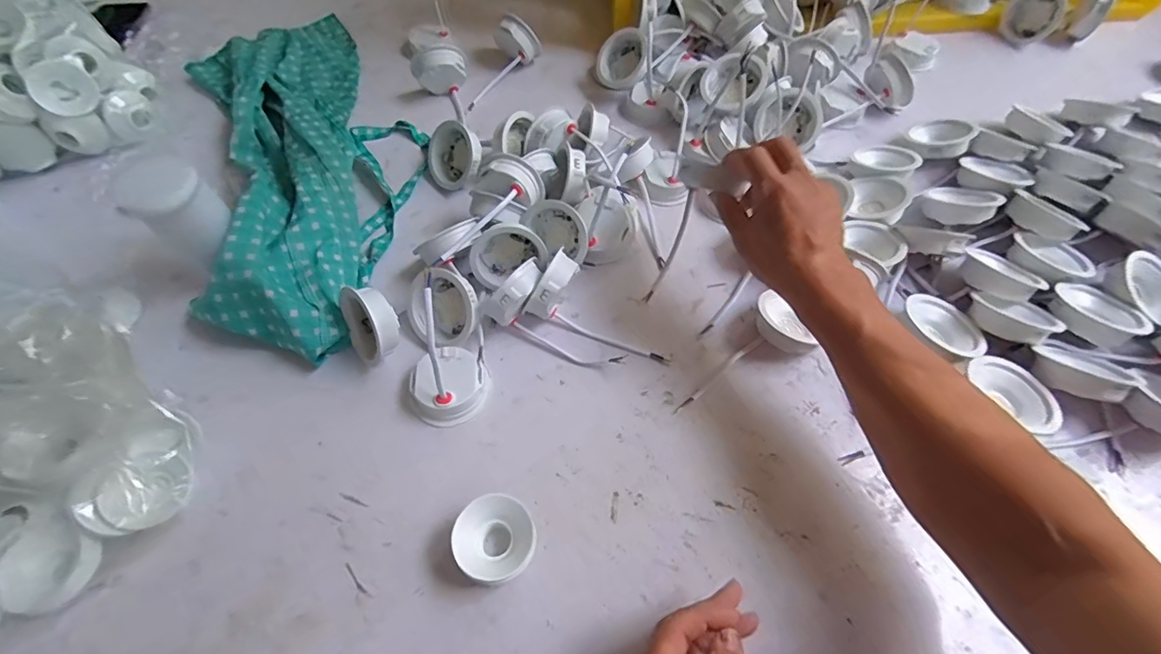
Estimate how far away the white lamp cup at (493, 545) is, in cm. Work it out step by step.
Opposite edges: (493, 493), (493, 585)
Actual size ≈ 6.7 cm
Size in the image = 585 - 493 = 92 px
Focal length ≈ 520 px
Distance = focal length * actual size / size in the image = 520 * 6.7 / 92 = 37.9 cm
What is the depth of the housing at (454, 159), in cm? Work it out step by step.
Opposite edges: (454, 119), (454, 191)
Actual size ≈ 8.1 cm
Size in the image = 191 - 119 = 72 px
Distance = focal length * actual size / size in the image = 520 * 8.1 / 72 = 58.5 cm
